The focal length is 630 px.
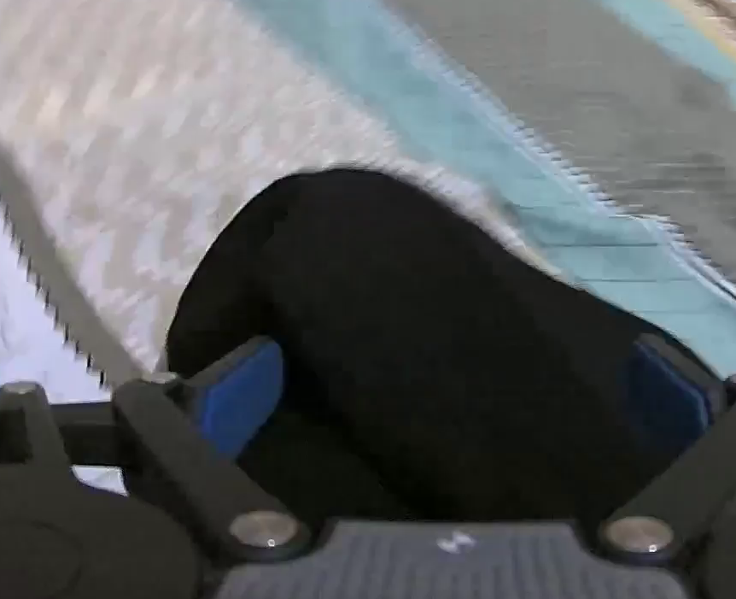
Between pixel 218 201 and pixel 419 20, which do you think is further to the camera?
pixel 419 20

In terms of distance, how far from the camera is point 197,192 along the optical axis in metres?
0.34

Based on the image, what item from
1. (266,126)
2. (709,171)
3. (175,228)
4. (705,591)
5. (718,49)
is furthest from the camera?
(718,49)

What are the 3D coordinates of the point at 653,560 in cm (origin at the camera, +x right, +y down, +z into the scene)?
(2.6, 2.6, 5.3)

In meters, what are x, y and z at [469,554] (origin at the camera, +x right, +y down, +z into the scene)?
(0.009, 0.025, 0.057)

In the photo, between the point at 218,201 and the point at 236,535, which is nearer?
the point at 236,535

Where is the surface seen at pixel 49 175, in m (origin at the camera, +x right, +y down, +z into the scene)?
(-0.169, -0.058, 0.298)

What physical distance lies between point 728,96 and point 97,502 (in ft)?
2.42

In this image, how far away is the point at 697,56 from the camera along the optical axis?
0.64 m

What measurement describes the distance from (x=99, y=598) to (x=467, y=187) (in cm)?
42.8

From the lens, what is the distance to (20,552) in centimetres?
5.3

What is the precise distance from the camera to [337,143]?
0.43m

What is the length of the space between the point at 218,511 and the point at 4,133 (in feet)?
1.05

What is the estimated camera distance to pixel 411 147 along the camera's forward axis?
0.46 meters

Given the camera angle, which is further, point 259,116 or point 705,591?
point 259,116

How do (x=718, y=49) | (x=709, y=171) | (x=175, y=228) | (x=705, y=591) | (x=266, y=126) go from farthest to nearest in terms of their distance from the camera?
1. (x=718, y=49)
2. (x=709, y=171)
3. (x=266, y=126)
4. (x=175, y=228)
5. (x=705, y=591)

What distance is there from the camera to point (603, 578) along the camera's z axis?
0.05 m

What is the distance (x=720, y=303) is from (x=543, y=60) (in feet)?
0.99

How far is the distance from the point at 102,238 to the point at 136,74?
158mm

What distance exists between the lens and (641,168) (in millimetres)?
524

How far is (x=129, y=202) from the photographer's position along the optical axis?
1.014 ft

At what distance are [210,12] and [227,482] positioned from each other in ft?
1.67

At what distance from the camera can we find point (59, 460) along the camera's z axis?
7.3 cm
